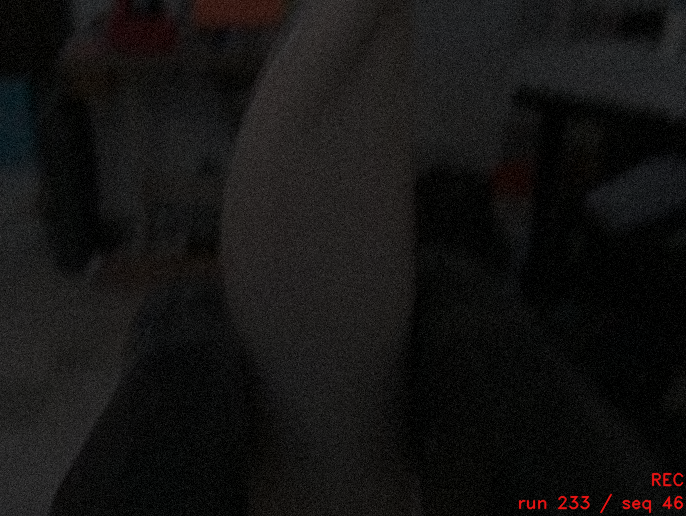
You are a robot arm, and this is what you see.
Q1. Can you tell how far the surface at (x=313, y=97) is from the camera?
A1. 7.0 centimetres.

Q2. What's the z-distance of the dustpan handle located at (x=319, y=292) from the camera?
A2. 7.7 centimetres.

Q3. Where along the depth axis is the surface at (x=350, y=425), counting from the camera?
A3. 8.3 centimetres.

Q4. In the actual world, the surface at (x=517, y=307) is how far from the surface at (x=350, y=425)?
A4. 2.2 centimetres.

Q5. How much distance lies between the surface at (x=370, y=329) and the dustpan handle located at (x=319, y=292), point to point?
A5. 0.7 centimetres.

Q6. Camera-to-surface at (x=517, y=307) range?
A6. 8.6 centimetres.

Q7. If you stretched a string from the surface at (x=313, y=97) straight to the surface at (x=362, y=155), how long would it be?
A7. 0.7 centimetres.

